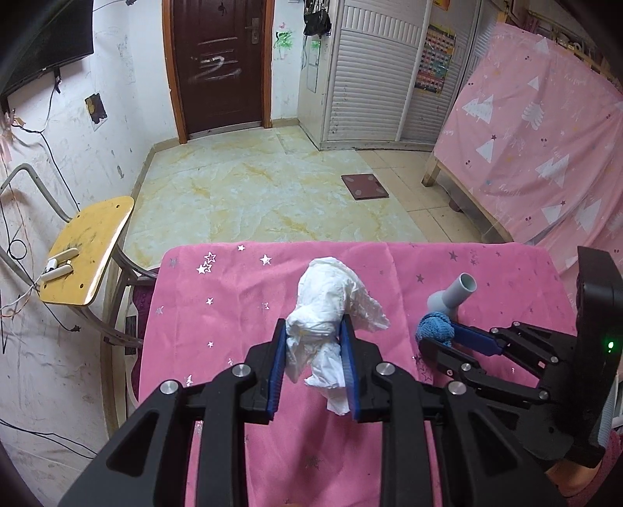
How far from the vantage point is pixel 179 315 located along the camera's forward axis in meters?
0.176

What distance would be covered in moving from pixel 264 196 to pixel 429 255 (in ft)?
4.258

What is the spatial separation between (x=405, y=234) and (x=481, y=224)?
591 mm

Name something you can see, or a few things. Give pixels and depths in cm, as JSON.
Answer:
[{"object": "crumpled white tissue", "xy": [331, 312], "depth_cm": 11.0}]

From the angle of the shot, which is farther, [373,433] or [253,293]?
[253,293]

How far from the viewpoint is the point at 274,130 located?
1.956m

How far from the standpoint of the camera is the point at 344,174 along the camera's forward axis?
158.8 cm

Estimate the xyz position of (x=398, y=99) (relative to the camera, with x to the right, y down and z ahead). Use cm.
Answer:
(68.6, -132.7, 149.9)

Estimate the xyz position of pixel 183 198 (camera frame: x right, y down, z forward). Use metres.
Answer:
(-0.832, -0.429, 1.349)

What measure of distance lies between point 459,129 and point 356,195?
855 mm

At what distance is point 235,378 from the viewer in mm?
72

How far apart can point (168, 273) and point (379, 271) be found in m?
0.201

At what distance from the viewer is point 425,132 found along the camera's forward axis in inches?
73.72

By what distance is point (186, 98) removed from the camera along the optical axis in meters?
1.503

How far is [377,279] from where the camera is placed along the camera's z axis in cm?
21.4

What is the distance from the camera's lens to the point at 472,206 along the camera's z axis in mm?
1343

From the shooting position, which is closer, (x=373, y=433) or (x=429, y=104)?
(x=373, y=433)

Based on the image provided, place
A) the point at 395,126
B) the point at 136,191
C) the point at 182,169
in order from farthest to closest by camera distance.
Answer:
the point at 395,126 → the point at 182,169 → the point at 136,191
